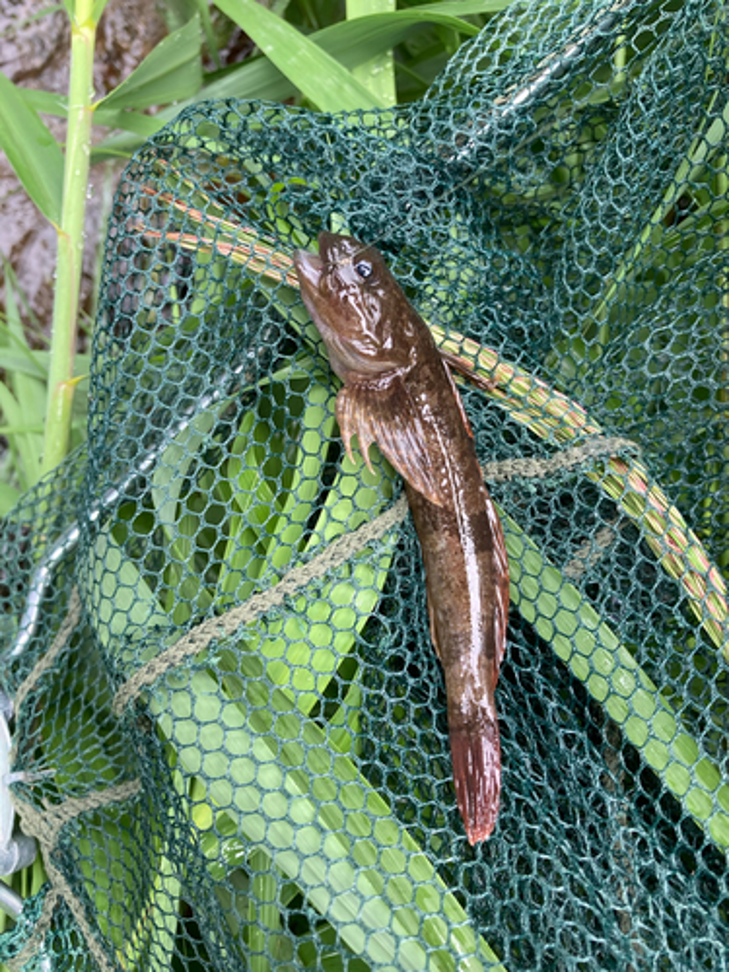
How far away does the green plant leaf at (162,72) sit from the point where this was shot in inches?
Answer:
11.3
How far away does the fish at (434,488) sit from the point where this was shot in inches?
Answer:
9.2
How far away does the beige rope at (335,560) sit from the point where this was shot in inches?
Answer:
9.0
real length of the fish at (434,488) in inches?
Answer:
6.1
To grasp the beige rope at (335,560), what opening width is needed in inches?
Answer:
0.2
